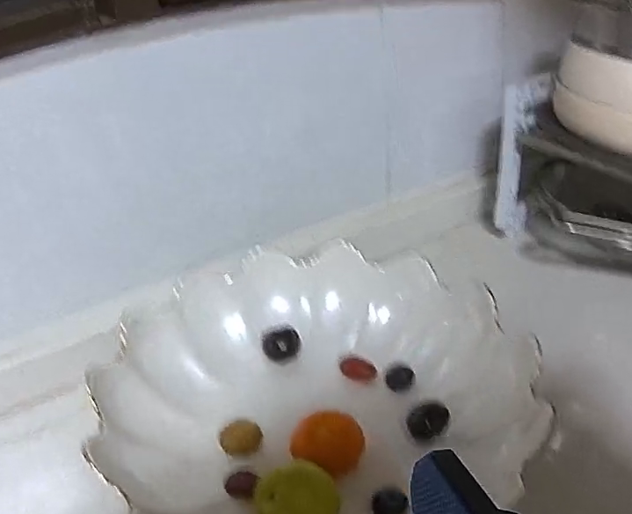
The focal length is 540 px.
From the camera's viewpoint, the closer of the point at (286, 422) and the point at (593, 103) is the point at (286, 422).
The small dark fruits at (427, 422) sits 12.9 inches from the camera.
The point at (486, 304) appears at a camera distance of 14.5 inches.
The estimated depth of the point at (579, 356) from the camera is 16.3 inches.
